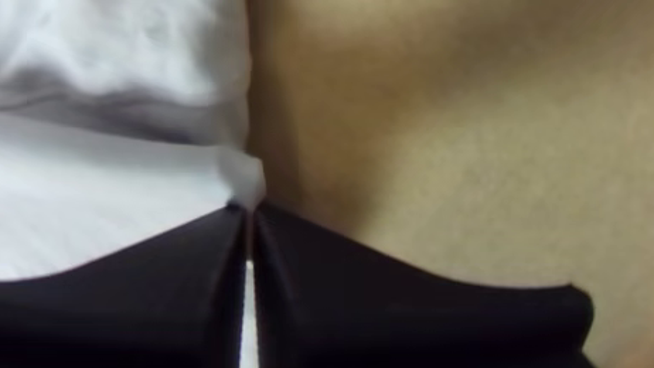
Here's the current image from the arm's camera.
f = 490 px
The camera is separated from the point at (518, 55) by 119 mm.
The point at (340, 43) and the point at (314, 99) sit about 17 mm from each other.
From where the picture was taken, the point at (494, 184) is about 136 mm away.
